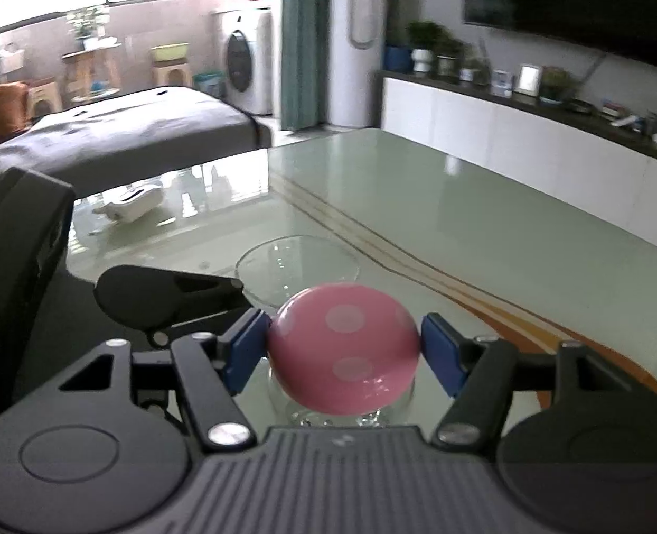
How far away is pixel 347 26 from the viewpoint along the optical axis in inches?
96.39

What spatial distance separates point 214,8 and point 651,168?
13.367ft

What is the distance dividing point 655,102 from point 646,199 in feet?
2.044

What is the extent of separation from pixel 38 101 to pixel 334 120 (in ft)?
8.297

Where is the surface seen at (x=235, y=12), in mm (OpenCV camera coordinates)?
(-919, -2405, 3114)

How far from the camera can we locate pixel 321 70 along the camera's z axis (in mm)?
2797

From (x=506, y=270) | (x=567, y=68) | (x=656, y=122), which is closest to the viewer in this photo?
(x=506, y=270)

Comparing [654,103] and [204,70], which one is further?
[204,70]

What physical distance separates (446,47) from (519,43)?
0.572m

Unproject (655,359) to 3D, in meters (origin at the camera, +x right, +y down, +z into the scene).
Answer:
(0.339, 0.106, 0.298)

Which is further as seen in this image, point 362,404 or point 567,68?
point 567,68

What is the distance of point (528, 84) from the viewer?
1.963 meters

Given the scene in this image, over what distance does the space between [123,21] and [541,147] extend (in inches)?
144.20

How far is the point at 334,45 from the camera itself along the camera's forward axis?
259.0 cm

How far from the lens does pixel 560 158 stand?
5.417 feet

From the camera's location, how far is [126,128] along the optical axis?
106.5 centimetres

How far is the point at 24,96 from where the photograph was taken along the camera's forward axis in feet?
4.254

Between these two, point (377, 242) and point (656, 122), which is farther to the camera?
point (656, 122)

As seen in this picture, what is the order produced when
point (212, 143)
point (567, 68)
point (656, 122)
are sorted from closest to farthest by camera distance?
point (212, 143) < point (656, 122) < point (567, 68)

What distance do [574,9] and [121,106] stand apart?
7.573 feet

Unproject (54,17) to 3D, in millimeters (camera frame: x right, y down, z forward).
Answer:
(-2513, -2153, 2324)

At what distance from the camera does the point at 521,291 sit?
40.3 centimetres

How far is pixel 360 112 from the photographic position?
9.104 ft
